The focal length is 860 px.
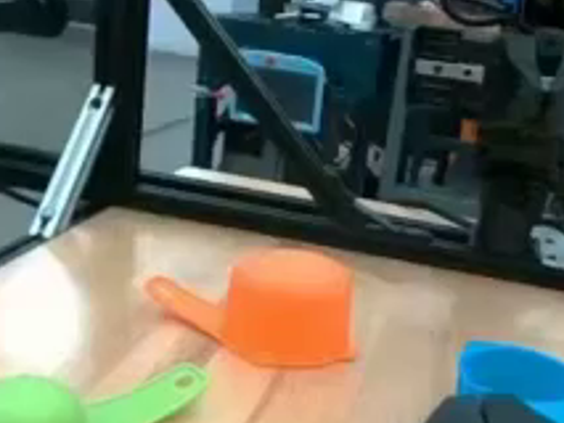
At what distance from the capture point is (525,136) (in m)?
0.689

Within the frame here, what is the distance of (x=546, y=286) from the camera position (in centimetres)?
70.3

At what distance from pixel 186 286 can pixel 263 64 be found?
208.9 centimetres

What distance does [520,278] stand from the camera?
0.709 metres

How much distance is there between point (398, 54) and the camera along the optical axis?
106.73 inches

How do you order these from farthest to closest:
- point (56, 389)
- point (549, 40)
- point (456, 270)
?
point (456, 270)
point (549, 40)
point (56, 389)

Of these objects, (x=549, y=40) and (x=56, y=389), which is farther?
(x=549, y=40)

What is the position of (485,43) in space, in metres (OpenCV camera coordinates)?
(0.139, -0.113, 0.577)

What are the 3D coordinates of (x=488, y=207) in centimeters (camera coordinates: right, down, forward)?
(17.9, -0.3, 72.7)

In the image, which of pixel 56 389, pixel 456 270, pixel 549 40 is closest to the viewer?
pixel 56 389

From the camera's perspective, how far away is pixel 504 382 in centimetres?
45.2

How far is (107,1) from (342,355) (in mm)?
380

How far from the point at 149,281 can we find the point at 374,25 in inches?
87.03

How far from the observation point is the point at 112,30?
0.748 m

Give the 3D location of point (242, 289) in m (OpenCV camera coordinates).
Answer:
(-0.023, 0.049, 0.534)

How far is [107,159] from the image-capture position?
0.771m

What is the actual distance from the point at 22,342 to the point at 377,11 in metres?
2.364

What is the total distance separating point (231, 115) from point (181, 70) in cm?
294.5

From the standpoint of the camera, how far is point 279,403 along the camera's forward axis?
18.65 inches

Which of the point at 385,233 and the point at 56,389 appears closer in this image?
the point at 56,389

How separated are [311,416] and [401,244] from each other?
0.300 m

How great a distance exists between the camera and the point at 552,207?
74.0cm
